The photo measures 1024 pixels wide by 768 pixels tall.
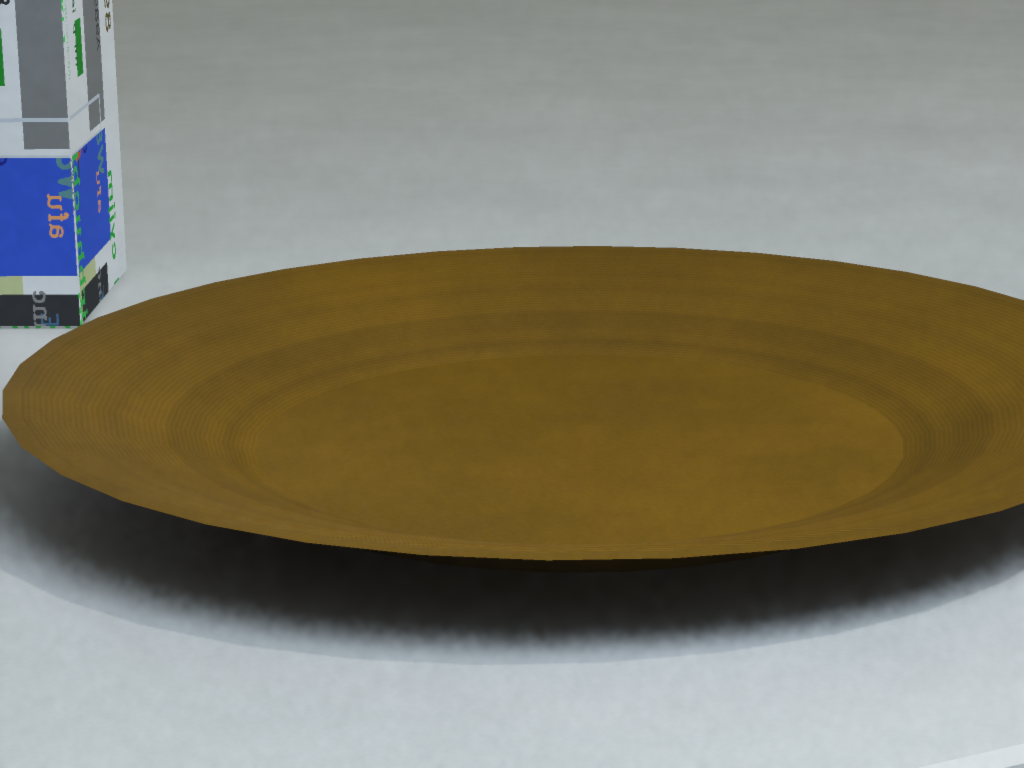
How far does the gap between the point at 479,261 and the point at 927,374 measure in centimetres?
12.1

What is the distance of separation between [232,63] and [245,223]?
12.87 inches

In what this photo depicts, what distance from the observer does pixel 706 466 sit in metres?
0.469

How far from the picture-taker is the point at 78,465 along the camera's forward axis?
42.9cm

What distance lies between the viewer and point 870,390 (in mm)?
514

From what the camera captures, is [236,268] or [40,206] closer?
[40,206]

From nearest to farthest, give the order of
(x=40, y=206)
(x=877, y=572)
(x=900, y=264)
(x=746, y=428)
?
(x=877, y=572)
(x=746, y=428)
(x=40, y=206)
(x=900, y=264)

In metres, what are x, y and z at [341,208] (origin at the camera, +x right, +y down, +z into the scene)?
(-0.051, -0.052, 0.730)

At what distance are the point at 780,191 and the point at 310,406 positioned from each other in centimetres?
27.4

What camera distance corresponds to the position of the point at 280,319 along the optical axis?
1.795 feet

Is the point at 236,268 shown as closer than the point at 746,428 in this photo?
No

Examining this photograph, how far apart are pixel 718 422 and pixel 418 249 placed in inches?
7.68

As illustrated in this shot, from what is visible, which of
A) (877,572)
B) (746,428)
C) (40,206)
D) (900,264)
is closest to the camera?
(877,572)

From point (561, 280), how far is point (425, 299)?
3.4 cm

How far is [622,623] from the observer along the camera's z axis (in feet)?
1.317

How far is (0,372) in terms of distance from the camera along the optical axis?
55.6cm

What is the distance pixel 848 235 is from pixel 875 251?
0.021 metres

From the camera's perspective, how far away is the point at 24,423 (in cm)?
45.2

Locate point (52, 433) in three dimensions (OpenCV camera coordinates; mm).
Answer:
(-84, 9, 450)

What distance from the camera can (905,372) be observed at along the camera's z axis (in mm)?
516

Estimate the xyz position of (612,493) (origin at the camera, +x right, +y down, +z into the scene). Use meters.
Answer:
(0.019, 0.020, 0.454)

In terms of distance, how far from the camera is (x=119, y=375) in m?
0.499
